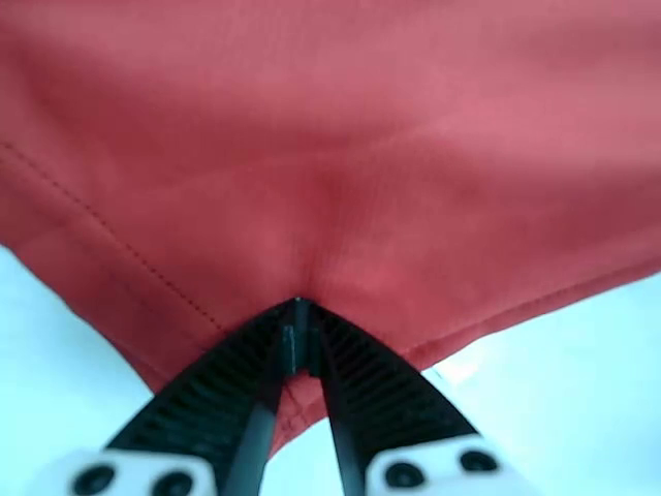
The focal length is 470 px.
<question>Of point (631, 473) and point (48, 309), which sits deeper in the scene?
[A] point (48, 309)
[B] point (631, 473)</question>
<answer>[B] point (631, 473)</answer>
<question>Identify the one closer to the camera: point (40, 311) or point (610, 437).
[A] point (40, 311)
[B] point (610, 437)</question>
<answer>[A] point (40, 311)</answer>
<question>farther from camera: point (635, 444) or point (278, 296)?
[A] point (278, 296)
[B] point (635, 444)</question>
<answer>[B] point (635, 444)</answer>
